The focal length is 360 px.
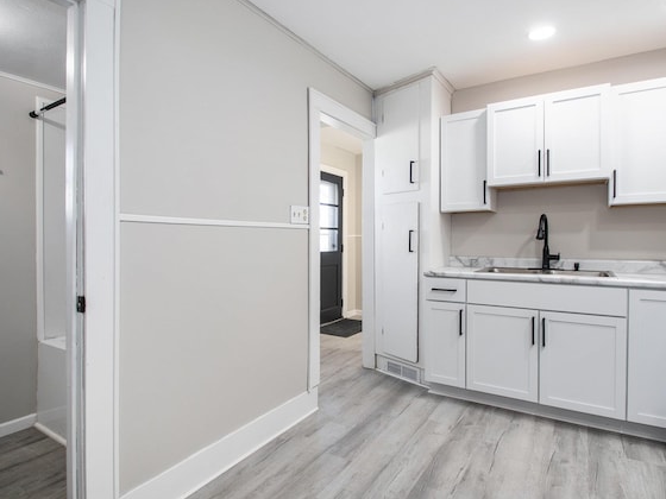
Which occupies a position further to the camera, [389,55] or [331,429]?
[389,55]

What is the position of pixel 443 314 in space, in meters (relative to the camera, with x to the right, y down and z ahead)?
(0.82, 0.48, 2.63)

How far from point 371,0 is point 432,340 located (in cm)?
224

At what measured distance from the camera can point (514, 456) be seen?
6.13 ft

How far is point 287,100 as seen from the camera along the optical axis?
2276 mm

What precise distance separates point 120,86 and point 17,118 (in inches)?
60.7

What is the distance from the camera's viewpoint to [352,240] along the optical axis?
547 cm

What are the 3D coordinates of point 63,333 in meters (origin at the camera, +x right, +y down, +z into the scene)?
(-1.80, 0.56, 2.52)

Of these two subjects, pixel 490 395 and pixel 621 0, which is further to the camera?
pixel 490 395

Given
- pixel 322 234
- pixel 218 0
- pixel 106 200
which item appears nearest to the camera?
pixel 106 200

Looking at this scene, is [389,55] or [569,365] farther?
[389,55]

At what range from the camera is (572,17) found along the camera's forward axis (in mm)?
2092

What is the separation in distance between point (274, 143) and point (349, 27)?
2.94 ft

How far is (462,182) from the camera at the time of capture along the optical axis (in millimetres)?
2901

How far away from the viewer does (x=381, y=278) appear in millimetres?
3182

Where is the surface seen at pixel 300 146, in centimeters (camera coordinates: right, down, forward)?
(-21, -67, 238)

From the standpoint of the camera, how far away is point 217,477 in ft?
5.92

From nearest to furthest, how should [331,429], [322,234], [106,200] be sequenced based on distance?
[106,200]
[331,429]
[322,234]

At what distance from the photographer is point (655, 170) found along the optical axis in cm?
222

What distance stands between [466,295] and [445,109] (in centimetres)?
165

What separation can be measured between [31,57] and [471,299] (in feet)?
10.3

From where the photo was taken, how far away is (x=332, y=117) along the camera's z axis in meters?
2.70

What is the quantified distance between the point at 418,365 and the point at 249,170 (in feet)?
6.56
